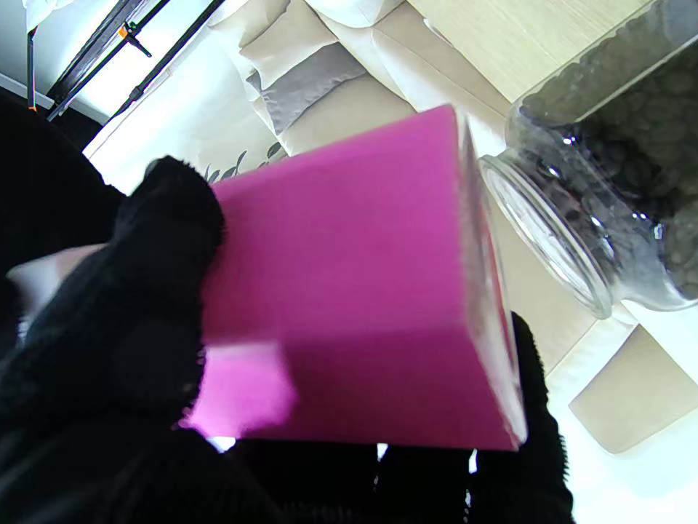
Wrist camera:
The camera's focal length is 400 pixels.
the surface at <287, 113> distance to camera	762 mm.
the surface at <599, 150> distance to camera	151 mm.
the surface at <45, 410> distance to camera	48 mm.
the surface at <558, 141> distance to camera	162 mm.
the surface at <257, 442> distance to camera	102 mm.
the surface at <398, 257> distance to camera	75 mm.
